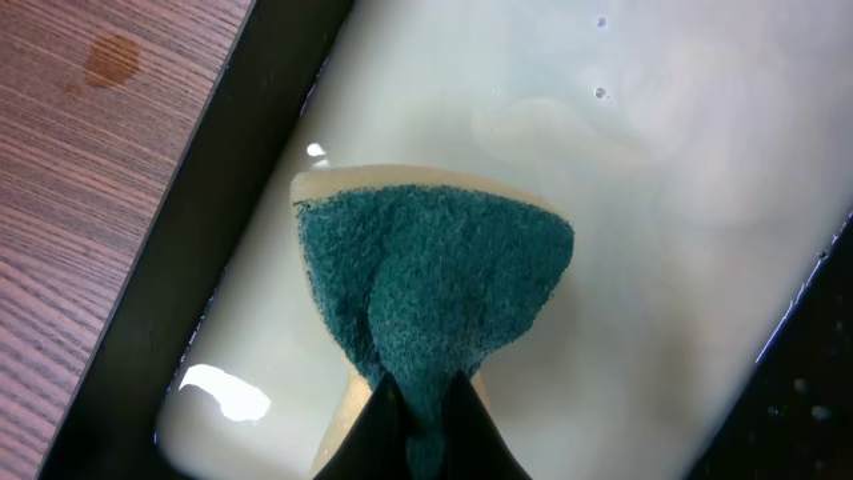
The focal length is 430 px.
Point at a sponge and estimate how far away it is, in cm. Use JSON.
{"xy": [436, 248], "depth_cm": 8.9}
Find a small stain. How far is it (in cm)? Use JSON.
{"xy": [113, 54], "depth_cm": 14.1}
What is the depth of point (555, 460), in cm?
14.8
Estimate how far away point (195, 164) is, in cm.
10.5
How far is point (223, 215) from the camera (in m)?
0.127
